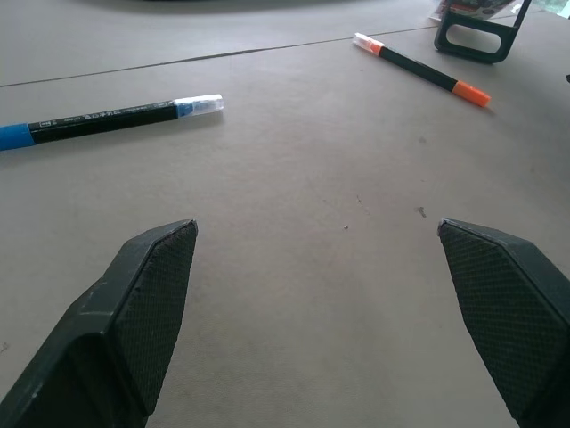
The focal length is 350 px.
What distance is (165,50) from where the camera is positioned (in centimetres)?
27.5

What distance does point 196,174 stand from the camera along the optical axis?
0.188m

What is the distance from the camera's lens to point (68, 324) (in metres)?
0.057

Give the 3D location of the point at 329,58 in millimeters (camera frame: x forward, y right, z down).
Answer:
(316, 39, -143)

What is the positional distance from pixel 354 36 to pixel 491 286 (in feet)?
1.144

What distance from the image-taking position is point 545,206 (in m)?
0.219

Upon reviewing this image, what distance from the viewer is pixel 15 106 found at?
0.663 feet

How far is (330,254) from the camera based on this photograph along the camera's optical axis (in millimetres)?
166

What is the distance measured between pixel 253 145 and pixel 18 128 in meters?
0.123

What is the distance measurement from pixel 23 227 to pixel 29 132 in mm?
60

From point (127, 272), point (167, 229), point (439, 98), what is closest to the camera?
point (127, 272)

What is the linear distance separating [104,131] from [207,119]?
6.0 cm

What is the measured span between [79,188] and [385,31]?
13.87 inches

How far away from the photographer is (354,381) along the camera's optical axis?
0.128m

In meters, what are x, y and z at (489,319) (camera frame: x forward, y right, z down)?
(0.076, 0.045, 0.023)

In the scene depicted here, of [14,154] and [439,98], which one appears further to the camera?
[439,98]

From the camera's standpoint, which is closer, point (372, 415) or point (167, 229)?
point (167, 229)

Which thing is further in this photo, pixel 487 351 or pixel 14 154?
pixel 14 154

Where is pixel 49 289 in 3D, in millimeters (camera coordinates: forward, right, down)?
(133, -90, 28)

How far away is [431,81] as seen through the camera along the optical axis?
319 mm

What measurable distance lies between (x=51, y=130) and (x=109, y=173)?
41 millimetres

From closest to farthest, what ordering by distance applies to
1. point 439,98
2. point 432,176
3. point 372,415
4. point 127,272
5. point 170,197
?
point 127,272 → point 372,415 → point 170,197 → point 432,176 → point 439,98

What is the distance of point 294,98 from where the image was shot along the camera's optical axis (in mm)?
259
